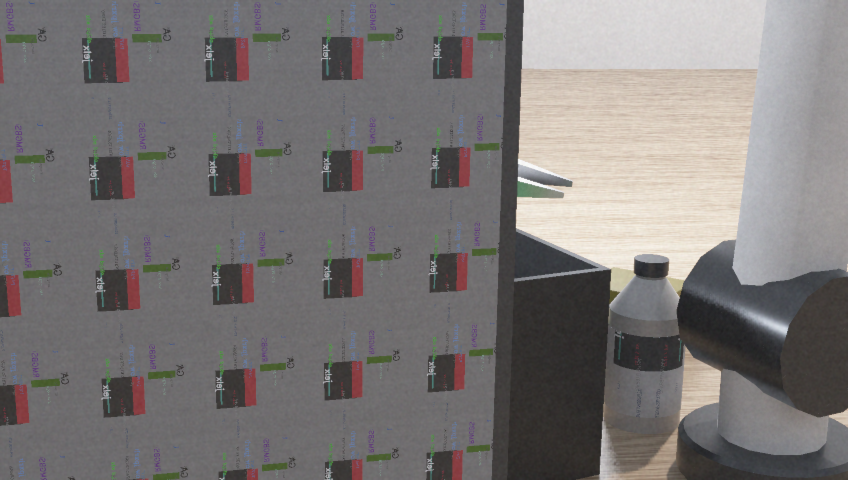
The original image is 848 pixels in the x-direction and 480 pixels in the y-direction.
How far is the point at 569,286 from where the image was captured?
2.843 feet

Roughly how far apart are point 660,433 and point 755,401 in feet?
0.46

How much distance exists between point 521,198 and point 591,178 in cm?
22.8

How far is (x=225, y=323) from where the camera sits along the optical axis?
0.57 meters

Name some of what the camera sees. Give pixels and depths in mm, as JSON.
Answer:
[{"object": "bottle", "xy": [644, 352], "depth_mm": 983}]

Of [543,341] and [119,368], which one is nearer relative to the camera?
[119,368]

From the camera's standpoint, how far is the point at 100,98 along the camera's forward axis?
532 mm

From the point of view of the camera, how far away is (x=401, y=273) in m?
0.59

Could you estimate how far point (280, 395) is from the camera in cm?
58.8

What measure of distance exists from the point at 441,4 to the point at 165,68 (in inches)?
5.29

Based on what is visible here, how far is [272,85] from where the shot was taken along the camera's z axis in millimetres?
549

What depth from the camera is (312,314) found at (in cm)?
58.2

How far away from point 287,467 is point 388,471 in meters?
0.05

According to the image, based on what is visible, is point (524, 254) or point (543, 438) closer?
point (543, 438)

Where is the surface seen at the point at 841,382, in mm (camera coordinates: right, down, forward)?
(309, 105, 857)

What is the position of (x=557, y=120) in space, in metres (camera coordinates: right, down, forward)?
(0.321, -0.287, 2.784)

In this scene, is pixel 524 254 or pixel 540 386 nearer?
pixel 540 386

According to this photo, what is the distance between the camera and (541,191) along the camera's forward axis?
128.3 centimetres
